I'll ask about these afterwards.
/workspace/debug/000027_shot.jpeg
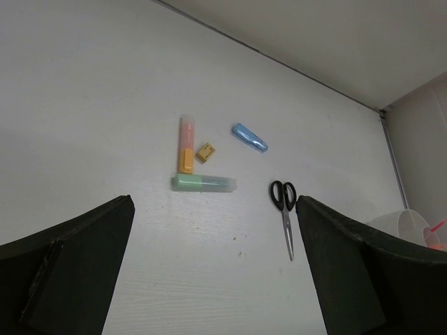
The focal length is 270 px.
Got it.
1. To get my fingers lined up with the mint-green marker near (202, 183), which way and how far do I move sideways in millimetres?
Left 32 millimetres
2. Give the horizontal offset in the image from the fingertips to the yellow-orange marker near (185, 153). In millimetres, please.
Left 61 millimetres
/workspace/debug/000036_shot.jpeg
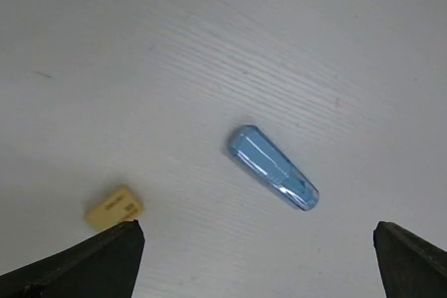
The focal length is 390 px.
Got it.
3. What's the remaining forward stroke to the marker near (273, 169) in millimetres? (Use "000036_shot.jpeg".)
108 millimetres
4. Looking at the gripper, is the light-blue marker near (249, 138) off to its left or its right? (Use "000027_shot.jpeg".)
Right
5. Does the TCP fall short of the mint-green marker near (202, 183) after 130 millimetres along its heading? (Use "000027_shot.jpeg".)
Yes
